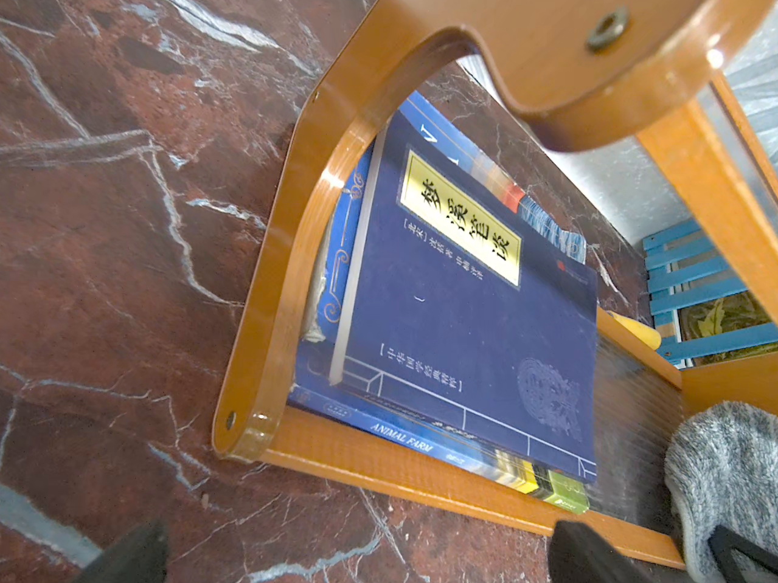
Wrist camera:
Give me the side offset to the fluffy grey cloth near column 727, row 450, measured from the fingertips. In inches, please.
12.2 in right to line up with the fluffy grey cloth near column 727, row 450.

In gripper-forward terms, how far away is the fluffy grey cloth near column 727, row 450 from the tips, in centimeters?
That'd be 19.4 cm.

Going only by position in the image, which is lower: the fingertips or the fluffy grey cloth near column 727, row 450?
The fingertips are lower in the image.

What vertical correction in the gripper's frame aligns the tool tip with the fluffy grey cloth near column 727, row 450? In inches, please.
The up/down move of the end effector in its own frame that lines it up with the fluffy grey cloth near column 727, row 450 is 6.4 in down.

